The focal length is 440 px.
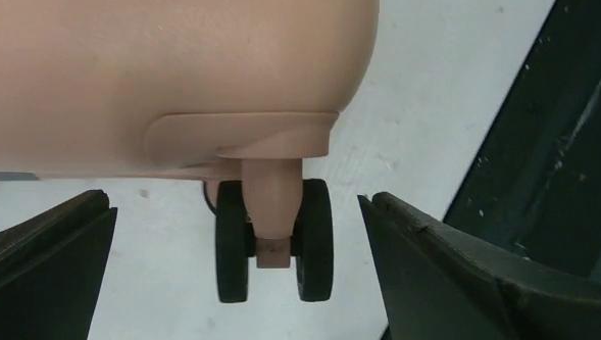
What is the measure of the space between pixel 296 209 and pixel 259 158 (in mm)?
30

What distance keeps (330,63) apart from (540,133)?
317 mm

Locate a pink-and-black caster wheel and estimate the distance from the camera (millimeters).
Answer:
[273, 241], 178 millimeters

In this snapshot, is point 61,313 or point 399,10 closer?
point 61,313

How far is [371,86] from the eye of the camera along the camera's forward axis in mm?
377

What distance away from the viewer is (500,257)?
9.5 centimetres

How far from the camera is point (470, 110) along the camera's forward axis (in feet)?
1.27

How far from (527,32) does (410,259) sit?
1.137 feet

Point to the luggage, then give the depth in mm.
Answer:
[79,21], 140 mm

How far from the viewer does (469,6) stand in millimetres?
379

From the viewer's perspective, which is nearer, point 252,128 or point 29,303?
point 29,303

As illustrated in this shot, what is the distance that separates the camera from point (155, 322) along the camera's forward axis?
1.241 feet

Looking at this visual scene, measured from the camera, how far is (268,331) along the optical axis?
39.0 centimetres

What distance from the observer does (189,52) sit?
140 millimetres

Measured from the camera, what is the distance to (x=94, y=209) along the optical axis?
0.421ft

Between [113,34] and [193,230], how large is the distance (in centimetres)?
25.4

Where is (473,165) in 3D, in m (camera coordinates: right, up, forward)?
(0.147, 0.004, 0.394)

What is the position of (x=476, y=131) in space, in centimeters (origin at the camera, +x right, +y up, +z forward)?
(14.8, 3.3, 39.0)

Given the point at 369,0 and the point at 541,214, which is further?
the point at 541,214
